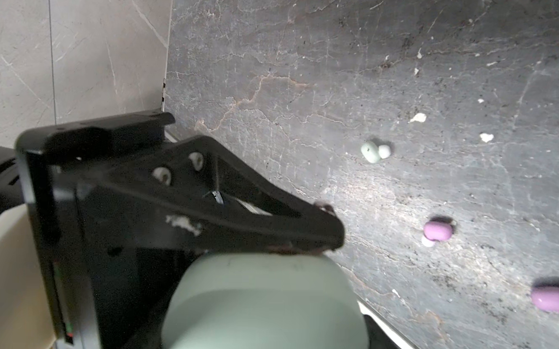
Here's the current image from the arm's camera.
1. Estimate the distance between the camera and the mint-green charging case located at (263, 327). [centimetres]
approximately 7.7 centimeters
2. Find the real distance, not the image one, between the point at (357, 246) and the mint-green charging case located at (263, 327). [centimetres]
approximately 26.3 centimeters
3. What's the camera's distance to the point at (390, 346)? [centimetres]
approximately 7.8 centimeters
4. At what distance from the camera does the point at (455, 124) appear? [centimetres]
approximately 24.3 centimeters
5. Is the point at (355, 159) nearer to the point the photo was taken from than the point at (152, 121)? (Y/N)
N
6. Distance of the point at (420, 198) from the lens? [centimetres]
approximately 27.0 centimeters
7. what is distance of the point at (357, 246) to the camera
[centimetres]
approximately 32.1 centimeters
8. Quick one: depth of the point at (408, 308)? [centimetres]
approximately 29.2 centimeters
